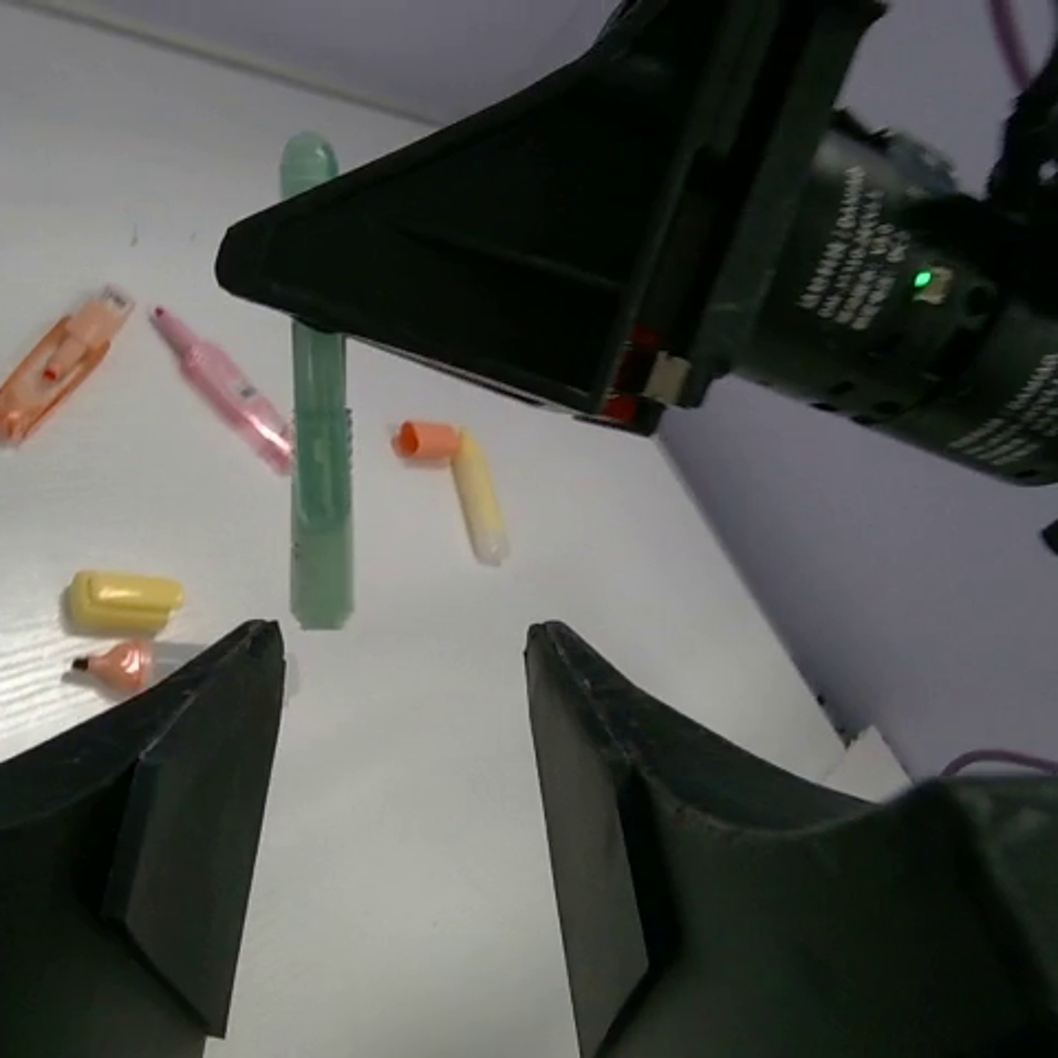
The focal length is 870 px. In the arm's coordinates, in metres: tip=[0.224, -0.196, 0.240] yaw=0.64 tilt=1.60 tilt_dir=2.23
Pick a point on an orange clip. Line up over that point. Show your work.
Orange clip: at (56, 366)
Spot straight below the gripper: (17, 950)
Offset right in the picture ≈ -0.064 m, after correcting for the viewing angle (in raw pixels, the point is right of the landing spot)
Offset up in the picture ≈ 0.247 m
Picture right, in the arm's axes = (cos(yaw), sin(yaw)) = (cos(0.64), sin(0.64)) = (0.802, 0.597)
Picture up, in the arm's axes = (-sin(yaw), cos(yaw)) = (-0.597, 0.802)
Move = offset right × picture right + offset up × picture up = -0.064 × (0.802, 0.597) + 0.247 × (-0.597, 0.802) = (-0.199, 0.160) m
Goal = tip + move = (0.224, -0.196) + (-0.199, 0.160) = (0.025, -0.036) m
Distance to move = √((-0.199)² + 0.160²) = 0.255 m
Lined up before the move (within 0.02 m)? 0.255 ≥ 0.02, so no
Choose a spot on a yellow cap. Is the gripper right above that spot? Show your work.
Yellow cap: at (122, 600)
Spot straight below the gripper: (17, 950)
Offset right in the picture ≈ -0.003 m
Offset up in the picture ≈ 0.135 m
Picture right, in the arm's axes = (cos(yaw), sin(yaw)) = (cos(0.64), sin(0.64)) = (0.802, 0.597)
Picture up, in the arm's axes = (-sin(yaw), cos(yaw)) = (-0.597, 0.802)
Move = offset right × picture right + offset up × picture up = -0.003 × (0.802, 0.597) + 0.135 × (-0.597, 0.802) = (-0.083, 0.106) m
Goal = tip + move = (0.224, -0.196) + (-0.083, 0.106) = (0.141, -0.090) m
Distance to move = √((-0.083)² + 0.106²) = 0.135 m
Lined up (within 0.02 m)? 0.135 ≥ 0.02, so no
